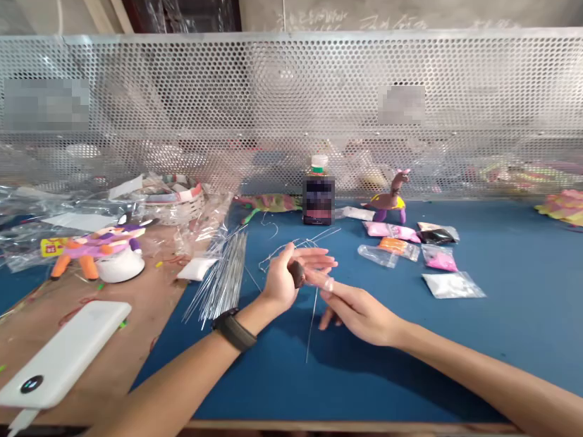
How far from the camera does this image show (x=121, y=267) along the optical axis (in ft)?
1.413

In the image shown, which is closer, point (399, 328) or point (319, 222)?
point (399, 328)

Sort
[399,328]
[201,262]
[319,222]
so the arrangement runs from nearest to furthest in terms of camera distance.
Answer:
[399,328]
[201,262]
[319,222]

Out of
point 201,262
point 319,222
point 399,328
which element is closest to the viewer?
point 399,328

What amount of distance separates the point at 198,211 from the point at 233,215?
0.098 metres

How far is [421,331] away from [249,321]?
0.724 ft

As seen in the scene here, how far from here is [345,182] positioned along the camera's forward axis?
765mm

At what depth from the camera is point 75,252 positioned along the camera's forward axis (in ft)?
1.280

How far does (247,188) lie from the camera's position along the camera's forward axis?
0.742 metres

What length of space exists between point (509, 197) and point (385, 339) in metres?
0.776

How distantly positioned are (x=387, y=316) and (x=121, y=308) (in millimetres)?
406

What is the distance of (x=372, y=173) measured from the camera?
0.788 meters

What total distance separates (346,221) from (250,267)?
291 millimetres

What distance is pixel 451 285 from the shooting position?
1.399ft

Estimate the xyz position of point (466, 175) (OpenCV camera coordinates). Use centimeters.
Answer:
(61.4, -19.9, 79.7)

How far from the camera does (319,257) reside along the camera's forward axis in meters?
0.380

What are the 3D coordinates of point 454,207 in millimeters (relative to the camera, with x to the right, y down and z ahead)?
(490, -47, 692)

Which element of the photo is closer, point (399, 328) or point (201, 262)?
point (399, 328)

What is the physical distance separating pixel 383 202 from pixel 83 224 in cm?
69.6

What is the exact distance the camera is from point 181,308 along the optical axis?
0.399 metres

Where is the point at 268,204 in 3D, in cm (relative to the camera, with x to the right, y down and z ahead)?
(-6.2, -5.1, 61.5)

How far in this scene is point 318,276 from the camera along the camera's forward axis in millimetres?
351
